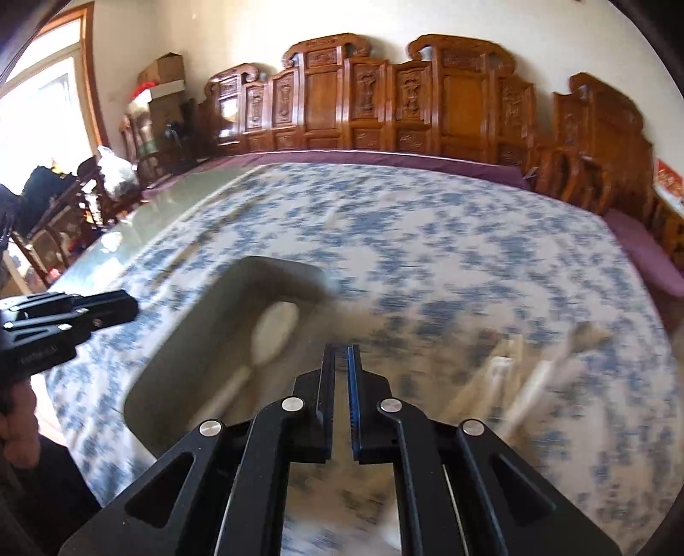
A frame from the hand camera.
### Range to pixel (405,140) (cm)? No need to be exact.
108 centimeters.

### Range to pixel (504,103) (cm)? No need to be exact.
79 centimeters.

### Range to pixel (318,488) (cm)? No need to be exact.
15 centimeters.

